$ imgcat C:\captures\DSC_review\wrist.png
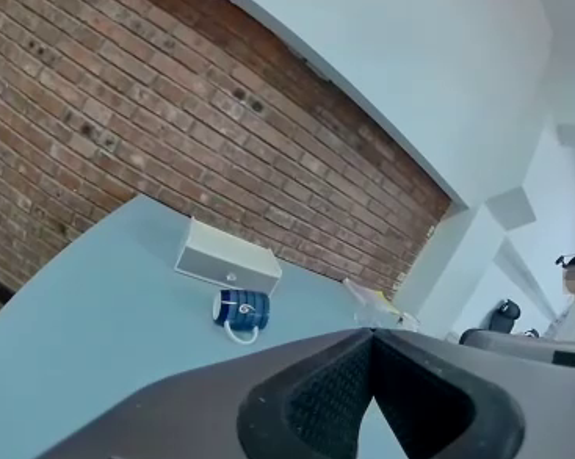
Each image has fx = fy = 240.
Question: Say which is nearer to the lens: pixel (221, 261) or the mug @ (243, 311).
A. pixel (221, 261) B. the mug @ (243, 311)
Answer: B

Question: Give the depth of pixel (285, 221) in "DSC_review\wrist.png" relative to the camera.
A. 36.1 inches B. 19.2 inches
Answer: A

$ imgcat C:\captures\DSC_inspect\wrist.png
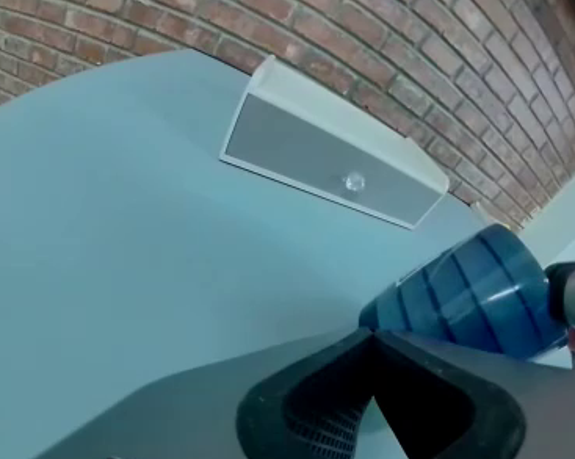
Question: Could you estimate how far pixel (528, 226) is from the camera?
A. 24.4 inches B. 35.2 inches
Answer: A

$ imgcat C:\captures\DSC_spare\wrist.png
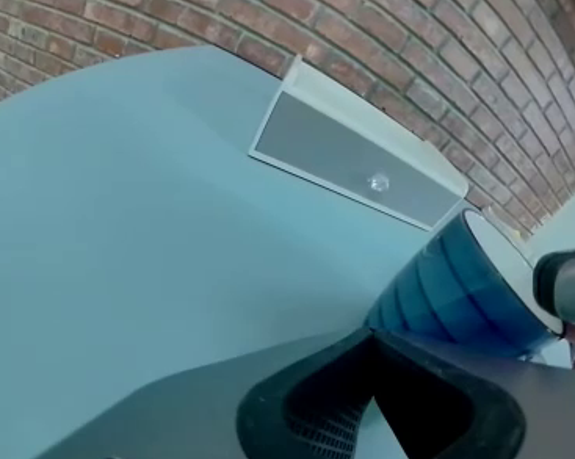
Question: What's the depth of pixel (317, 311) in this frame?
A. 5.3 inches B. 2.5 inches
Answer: A

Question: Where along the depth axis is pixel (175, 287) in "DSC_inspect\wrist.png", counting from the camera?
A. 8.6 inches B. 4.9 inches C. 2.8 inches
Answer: B

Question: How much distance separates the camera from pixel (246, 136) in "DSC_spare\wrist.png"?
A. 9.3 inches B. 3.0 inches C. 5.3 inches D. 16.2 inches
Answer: A

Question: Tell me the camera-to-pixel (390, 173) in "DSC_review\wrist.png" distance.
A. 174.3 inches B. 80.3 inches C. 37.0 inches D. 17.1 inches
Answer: C

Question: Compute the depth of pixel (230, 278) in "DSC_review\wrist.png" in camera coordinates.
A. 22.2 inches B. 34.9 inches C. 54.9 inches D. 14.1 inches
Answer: A

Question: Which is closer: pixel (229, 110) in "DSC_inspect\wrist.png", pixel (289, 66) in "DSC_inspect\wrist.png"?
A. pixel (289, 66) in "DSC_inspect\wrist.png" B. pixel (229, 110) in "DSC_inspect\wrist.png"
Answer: B

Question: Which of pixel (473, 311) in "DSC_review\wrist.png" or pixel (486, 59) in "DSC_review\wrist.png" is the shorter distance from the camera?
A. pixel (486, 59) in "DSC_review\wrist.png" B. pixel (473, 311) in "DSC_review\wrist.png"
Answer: A

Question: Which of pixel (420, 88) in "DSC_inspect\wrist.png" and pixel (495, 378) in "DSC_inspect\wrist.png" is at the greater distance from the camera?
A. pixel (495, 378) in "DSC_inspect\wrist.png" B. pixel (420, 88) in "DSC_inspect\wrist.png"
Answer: B

